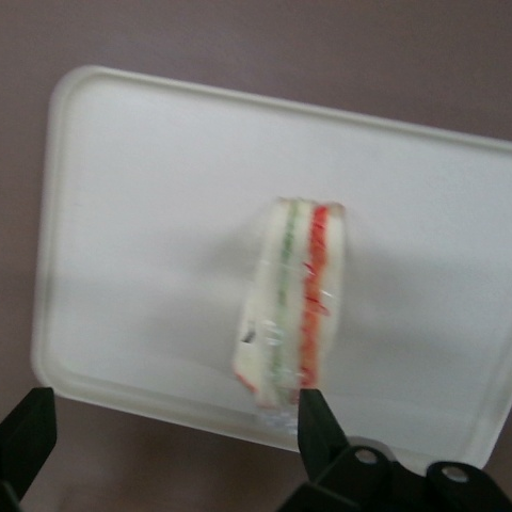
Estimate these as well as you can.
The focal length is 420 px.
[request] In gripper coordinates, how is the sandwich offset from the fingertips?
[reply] 7.0cm right, 0.3cm up, 12.6cm forward
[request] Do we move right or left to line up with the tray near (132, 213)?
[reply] Left
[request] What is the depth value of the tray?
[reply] 31.8cm
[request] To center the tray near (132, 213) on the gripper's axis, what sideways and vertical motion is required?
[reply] 4.7cm left, 6.2cm up
